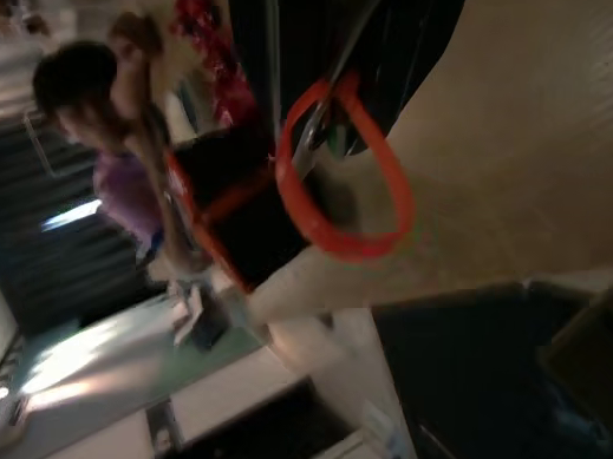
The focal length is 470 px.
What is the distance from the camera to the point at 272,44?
0.224ft

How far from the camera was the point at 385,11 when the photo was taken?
0.221ft

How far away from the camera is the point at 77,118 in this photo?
833 millimetres

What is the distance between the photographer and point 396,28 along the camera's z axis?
0.069 m

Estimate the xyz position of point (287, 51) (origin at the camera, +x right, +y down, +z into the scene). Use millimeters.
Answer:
(-3, -26, 69)

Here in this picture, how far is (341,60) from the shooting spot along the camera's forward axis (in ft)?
0.230

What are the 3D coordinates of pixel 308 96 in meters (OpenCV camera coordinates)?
(0.000, -0.021, 0.073)

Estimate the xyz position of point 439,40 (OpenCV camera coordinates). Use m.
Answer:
(0.020, -0.029, 0.071)

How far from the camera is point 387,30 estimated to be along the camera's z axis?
0.069 m

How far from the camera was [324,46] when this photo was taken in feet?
0.231

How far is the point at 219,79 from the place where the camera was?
586mm

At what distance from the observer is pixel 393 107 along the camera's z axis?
0.079 metres
